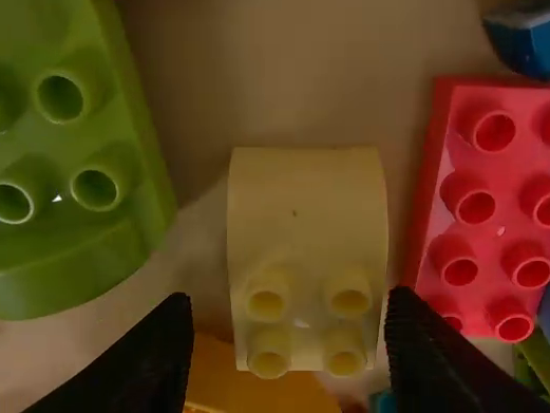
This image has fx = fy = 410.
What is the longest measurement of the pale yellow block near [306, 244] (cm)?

Estimated 4.8 centimeters.

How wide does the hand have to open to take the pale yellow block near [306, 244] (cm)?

Looks like 3.1 centimeters.

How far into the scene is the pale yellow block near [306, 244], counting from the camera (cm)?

The depth is 8.0 centimeters.

